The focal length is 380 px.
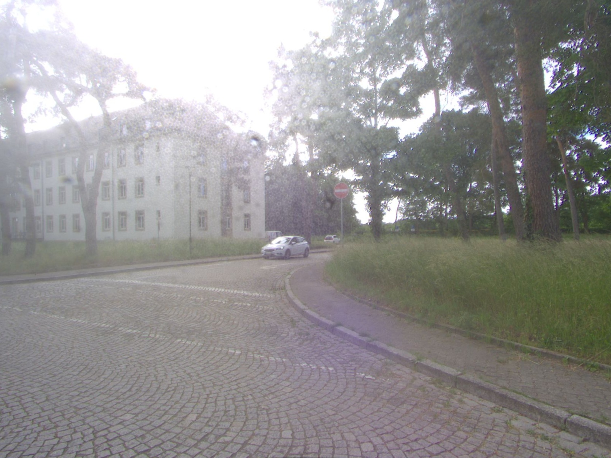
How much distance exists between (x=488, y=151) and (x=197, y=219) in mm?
33652

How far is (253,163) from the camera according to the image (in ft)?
167

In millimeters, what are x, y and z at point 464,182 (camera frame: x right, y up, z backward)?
(33316, 9336, -79551)

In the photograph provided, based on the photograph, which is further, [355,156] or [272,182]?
[272,182]

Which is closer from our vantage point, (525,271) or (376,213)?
(525,271)

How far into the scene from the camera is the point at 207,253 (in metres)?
24.1

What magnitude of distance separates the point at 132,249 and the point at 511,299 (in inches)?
757

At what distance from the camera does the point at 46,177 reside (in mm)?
49829

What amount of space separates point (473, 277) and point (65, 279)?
46.3 ft

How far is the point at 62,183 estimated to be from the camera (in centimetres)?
4804

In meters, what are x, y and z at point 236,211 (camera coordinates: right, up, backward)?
(-8.78, 2.18, -47.55)

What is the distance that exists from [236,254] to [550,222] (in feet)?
66.1

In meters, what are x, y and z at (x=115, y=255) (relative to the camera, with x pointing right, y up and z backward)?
(-9.72, -1.32, -18.98)

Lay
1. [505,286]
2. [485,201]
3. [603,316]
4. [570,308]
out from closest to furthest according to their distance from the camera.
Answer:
[603,316] → [570,308] → [505,286] → [485,201]

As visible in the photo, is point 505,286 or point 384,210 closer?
point 505,286

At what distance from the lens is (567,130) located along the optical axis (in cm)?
752

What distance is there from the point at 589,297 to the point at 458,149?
47.8 ft

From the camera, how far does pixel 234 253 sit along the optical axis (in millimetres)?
26166

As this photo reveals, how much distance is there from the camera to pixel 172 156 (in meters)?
38.8

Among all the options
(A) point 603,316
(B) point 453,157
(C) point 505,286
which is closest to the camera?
(A) point 603,316

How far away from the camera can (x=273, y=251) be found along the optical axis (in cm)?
2400

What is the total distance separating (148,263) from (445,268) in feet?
53.2

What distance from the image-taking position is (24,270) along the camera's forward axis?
48.9ft
